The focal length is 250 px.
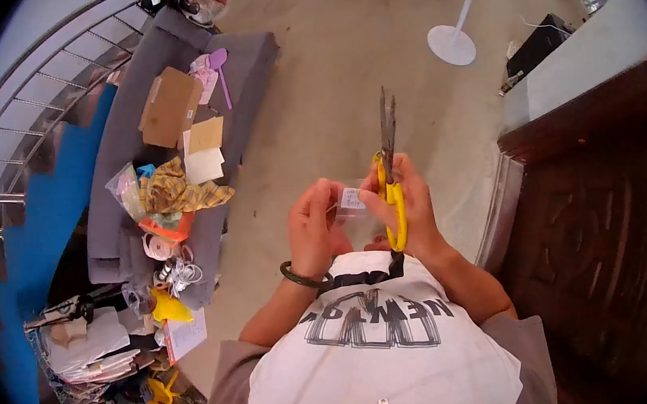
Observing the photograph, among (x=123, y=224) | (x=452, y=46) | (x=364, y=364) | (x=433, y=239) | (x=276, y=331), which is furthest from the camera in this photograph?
(x=452, y=46)

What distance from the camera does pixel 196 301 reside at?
1.34 meters

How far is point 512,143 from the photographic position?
1.20m

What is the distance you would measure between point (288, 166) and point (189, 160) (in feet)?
2.02

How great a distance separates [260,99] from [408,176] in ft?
4.68

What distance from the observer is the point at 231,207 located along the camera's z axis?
148.4 centimetres

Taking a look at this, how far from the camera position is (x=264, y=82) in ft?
4.67

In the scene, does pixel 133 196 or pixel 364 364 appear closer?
pixel 364 364

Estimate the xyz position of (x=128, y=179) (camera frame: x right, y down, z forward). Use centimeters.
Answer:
(-114.7, -14.0, 109.0)

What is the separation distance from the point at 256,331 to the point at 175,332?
152.1 cm

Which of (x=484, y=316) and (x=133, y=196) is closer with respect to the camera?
(x=484, y=316)

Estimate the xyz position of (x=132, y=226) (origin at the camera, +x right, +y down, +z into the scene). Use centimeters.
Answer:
(-114.9, 13.6, 113.3)

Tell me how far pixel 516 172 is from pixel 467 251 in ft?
2.14

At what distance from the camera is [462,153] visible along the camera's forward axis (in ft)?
4.42

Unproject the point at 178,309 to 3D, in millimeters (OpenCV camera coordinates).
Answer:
(-966, 693, 1286)

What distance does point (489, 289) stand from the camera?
281 mm

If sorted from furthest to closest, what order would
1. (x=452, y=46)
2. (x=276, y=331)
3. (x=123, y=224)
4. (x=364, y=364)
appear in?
(x=452, y=46)
(x=123, y=224)
(x=276, y=331)
(x=364, y=364)

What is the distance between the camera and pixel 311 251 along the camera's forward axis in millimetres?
281

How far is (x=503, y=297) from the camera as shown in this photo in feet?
0.94

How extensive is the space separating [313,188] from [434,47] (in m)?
1.76

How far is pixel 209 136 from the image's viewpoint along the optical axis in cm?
124.5

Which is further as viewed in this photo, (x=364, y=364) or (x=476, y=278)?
(x=476, y=278)

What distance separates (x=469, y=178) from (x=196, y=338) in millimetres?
2320
